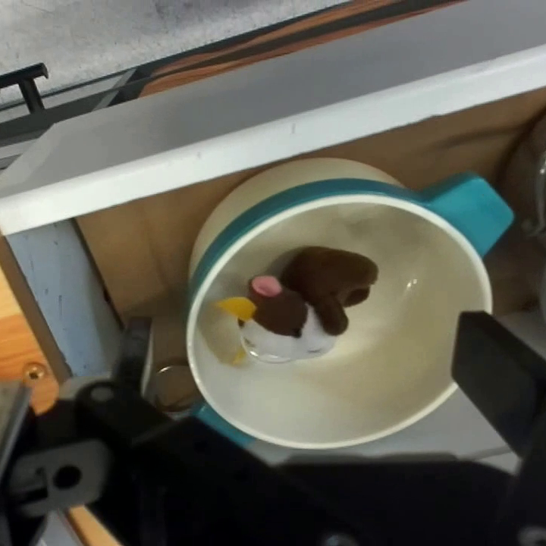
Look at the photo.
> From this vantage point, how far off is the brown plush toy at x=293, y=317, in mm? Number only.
242
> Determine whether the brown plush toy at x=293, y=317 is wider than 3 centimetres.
yep
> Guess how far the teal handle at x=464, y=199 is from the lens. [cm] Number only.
20.4
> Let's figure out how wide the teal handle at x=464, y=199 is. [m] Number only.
0.020
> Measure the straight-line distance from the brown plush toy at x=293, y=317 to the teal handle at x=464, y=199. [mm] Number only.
83
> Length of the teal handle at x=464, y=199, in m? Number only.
0.030
